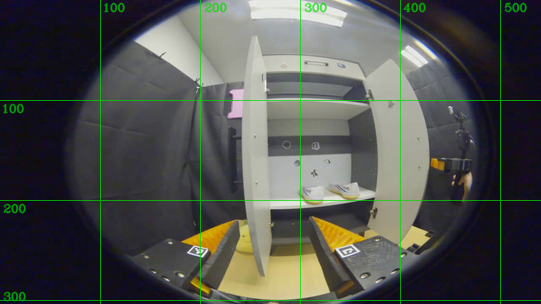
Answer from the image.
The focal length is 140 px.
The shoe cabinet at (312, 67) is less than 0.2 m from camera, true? Nope
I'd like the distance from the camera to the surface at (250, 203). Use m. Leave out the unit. 0.207
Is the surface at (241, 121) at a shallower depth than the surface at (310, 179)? Nope
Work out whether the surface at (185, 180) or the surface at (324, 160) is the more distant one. surface at (185, 180)
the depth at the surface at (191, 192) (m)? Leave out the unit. 0.954
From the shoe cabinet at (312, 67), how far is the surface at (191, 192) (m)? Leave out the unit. 1.276
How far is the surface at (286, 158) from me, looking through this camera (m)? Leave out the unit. 0.788
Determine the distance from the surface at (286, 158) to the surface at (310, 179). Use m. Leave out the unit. 0.211
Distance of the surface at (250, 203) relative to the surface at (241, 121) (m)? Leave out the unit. 0.960
